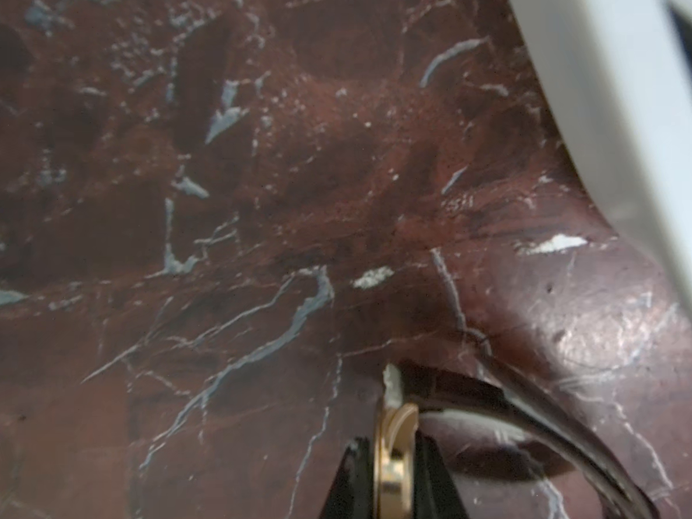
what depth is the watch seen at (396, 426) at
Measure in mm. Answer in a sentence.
In camera coordinates, the watch seen at (396, 426) has a depth of 81 mm.

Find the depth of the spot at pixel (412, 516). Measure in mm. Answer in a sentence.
The spot at pixel (412, 516) sits 75 mm from the camera.

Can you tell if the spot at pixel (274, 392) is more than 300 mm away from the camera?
no

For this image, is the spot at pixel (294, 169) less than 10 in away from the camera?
yes

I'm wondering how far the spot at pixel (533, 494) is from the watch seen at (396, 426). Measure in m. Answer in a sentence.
The Euclidean distance from the watch seen at (396, 426) to the spot at pixel (533, 494) measures 0.066 m.

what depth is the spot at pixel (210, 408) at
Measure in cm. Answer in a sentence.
The z-distance from the camera to the spot at pixel (210, 408) is 13.2 cm.

